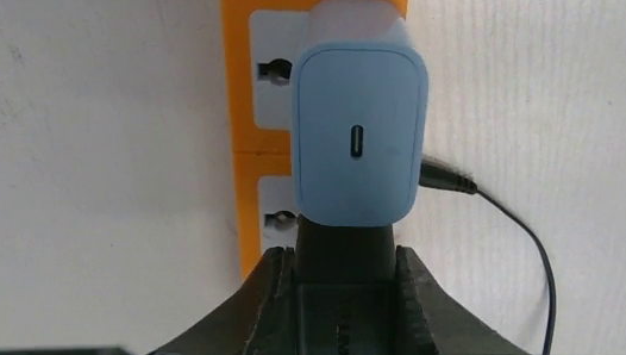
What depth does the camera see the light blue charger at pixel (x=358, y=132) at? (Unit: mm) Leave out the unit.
113

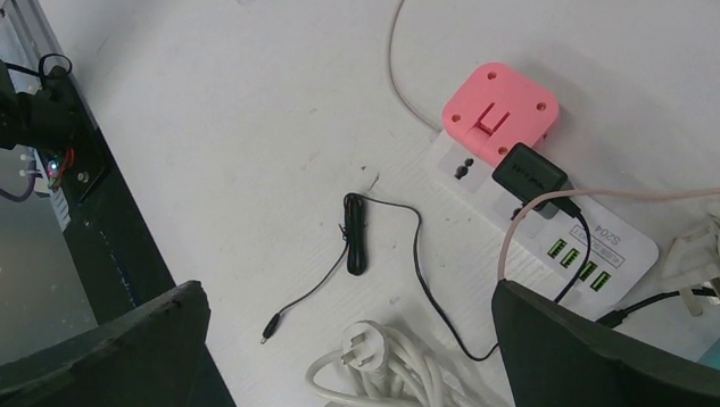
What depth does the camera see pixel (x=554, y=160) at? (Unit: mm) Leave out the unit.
341

